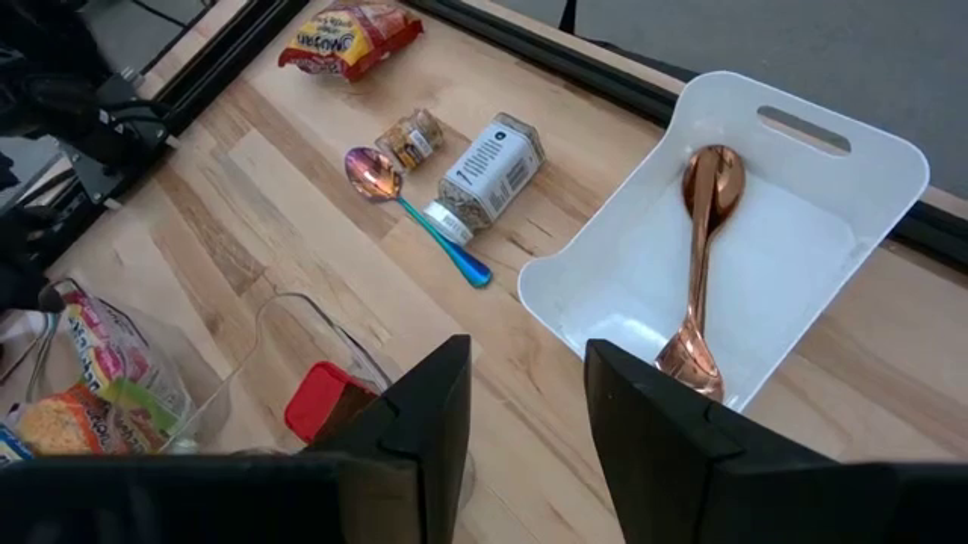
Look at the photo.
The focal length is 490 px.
How far forward is the copper spoon at [699, 265], measured from the fingertips along where the gripper points?
21.0 centimetres

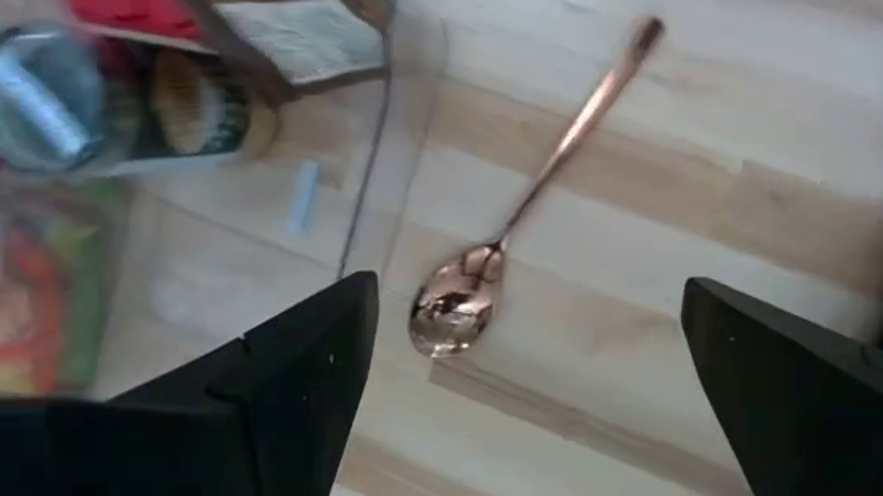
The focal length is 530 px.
How far forward is the copper spoon at [457, 301], measured from the fingertips along where the gripper points?
15.5 centimetres

